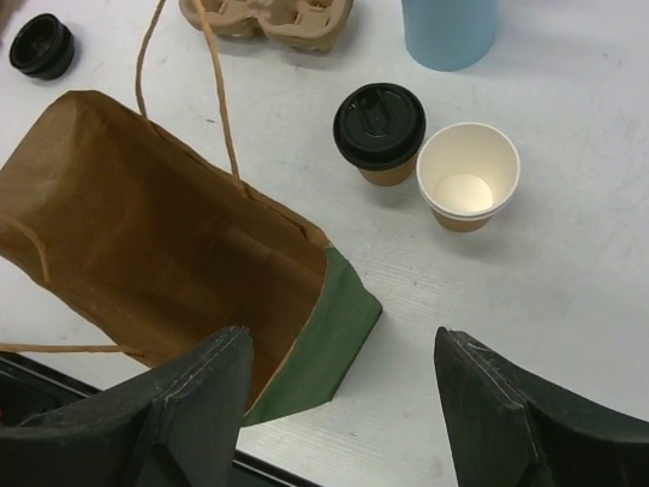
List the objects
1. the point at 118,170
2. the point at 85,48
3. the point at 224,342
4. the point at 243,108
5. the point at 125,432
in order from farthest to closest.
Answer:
1. the point at 85,48
2. the point at 243,108
3. the point at 118,170
4. the point at 224,342
5. the point at 125,432

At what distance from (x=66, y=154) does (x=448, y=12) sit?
0.370 meters

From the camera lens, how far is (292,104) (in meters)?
0.583

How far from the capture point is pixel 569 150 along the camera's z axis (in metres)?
0.492

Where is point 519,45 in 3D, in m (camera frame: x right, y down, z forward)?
(0.226, -0.229, 0.536)

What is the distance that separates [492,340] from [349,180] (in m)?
0.231

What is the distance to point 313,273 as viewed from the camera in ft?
1.694

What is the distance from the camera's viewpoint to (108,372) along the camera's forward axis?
21.57 inches

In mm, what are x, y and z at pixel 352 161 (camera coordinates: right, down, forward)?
(27, -77, 450)

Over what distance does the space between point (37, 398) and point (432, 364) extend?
450mm

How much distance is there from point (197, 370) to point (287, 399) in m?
0.229

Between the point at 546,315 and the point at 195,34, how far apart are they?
56.1 cm

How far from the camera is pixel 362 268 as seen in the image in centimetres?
51.1

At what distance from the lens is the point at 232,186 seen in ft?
0.945

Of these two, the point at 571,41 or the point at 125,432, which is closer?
the point at 125,432

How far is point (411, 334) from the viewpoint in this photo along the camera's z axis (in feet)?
1.580

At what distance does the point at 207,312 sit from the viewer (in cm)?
52.3

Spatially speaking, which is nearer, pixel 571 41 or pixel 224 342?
pixel 224 342

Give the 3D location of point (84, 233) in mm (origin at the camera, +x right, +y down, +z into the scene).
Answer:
(-183, -7, 366)

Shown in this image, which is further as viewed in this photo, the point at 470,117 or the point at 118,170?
the point at 470,117

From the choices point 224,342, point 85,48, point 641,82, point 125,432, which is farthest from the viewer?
point 85,48

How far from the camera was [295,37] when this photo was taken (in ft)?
1.775

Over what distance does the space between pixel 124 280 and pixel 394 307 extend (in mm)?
263
